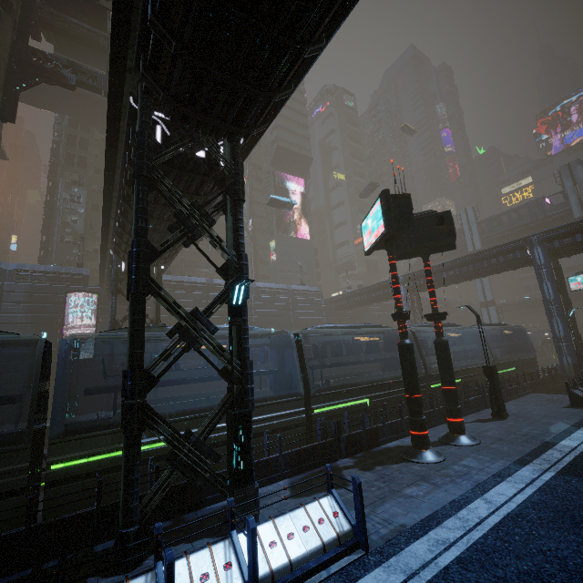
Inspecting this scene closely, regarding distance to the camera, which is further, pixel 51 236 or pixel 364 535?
pixel 51 236

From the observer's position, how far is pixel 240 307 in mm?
7797

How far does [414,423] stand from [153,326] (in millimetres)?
9742

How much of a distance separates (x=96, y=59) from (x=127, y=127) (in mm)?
30857

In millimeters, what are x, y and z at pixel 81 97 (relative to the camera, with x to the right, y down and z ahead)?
(-27034, -25040, 37531)

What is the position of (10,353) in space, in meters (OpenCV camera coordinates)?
(-23.95, 5.32, 24.84)

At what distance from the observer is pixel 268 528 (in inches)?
211

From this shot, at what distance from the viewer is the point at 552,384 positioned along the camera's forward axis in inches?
872

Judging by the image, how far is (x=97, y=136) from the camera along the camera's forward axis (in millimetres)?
44562

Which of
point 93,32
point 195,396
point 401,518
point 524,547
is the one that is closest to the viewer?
point 524,547

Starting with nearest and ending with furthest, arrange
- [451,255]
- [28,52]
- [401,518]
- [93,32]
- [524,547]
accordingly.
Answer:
[524,547] < [401,518] < [28,52] < [93,32] < [451,255]

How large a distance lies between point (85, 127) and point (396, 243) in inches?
1988

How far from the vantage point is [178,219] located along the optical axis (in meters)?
7.75

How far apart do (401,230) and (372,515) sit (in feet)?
29.3

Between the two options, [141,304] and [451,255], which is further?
[451,255]

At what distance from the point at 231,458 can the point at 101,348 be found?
2763 centimetres

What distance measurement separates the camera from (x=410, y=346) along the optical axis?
419 inches

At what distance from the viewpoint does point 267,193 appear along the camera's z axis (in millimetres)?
60562

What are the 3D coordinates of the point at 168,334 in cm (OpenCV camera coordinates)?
(-318, 112, 756)

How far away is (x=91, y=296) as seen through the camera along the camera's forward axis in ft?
95.0

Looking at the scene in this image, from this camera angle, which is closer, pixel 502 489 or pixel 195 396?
pixel 502 489

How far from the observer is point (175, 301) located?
7086 millimetres

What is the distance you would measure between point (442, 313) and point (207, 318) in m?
9.69
